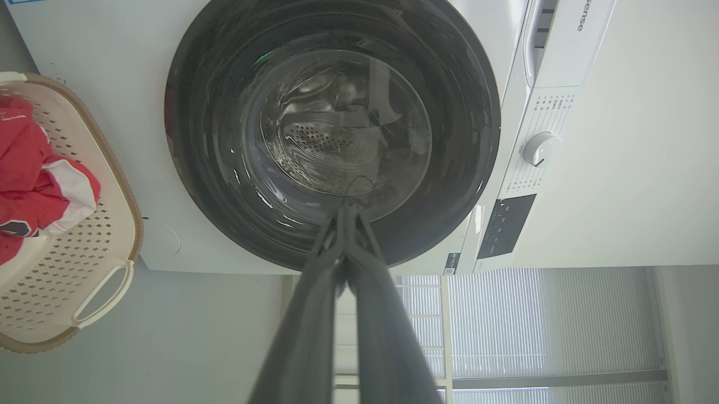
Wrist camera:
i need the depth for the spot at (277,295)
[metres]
~1.731 metres
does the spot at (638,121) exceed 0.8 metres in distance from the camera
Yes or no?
no
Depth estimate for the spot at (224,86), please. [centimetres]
~38.6 centimetres
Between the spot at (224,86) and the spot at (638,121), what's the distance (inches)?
~26.8 inches
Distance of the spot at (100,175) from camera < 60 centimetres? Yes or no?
yes
